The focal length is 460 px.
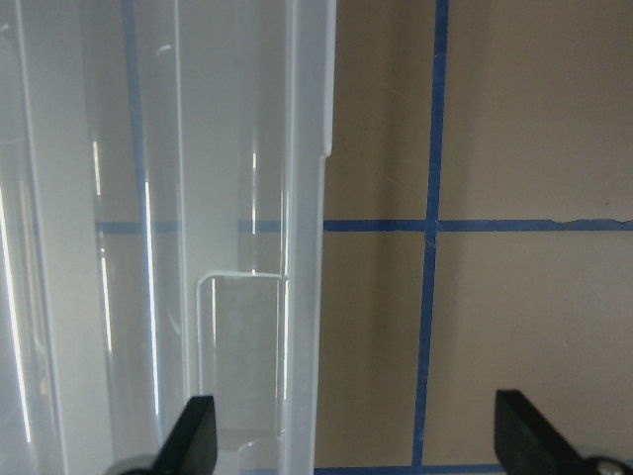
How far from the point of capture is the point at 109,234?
38.0 cm

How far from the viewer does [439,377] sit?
0.42 meters

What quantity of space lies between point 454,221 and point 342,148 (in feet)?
0.37

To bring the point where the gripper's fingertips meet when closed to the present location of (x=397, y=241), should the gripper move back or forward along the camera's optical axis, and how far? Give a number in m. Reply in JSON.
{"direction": "forward", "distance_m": 0.231}

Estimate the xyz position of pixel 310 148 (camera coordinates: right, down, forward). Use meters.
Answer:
(-0.003, -0.034, 0.177)

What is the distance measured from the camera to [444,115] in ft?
1.21

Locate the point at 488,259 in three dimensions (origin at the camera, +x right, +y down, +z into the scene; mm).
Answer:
(146, 19, 398)

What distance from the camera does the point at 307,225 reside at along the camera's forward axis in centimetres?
18.4

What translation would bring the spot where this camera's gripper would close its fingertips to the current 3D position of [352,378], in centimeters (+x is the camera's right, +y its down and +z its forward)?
(1.9, 7.1, 25.9)

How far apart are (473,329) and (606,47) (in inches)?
9.97

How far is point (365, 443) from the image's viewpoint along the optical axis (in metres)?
0.43

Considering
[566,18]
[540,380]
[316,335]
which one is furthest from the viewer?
[540,380]

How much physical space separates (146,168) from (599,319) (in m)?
0.41

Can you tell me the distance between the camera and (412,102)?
36.6cm

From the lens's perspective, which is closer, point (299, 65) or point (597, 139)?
point (299, 65)

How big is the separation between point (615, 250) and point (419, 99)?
0.22 m

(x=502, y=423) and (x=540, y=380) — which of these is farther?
(x=540, y=380)

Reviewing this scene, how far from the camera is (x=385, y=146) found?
0.37 m

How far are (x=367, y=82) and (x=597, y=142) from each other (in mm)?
197

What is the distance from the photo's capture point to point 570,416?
0.44 metres

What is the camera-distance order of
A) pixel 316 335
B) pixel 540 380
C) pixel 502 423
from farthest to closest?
pixel 540 380 > pixel 316 335 > pixel 502 423

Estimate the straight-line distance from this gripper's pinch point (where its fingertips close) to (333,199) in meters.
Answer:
0.24

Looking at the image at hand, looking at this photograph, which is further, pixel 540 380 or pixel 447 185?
pixel 540 380

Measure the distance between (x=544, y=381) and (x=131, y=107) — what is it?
432 millimetres

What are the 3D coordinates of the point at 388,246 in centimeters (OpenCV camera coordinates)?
(5.9, 0.8, 39.2)

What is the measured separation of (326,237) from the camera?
388 millimetres

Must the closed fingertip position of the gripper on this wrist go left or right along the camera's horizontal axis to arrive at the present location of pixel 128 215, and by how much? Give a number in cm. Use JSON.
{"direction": "left", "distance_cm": 16.8}
